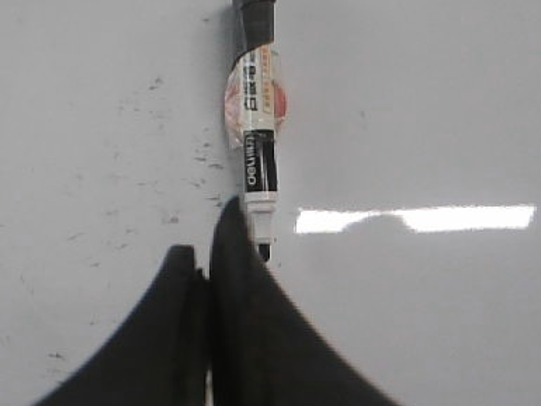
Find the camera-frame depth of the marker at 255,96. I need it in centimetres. 31.1 centimetres
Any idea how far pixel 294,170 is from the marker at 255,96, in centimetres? 4.5 centimetres
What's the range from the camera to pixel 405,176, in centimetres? 33.7 centimetres
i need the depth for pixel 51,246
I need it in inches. 12.9 inches
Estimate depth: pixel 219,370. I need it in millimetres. 104 millimetres
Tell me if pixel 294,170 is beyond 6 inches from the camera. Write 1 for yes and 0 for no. 1
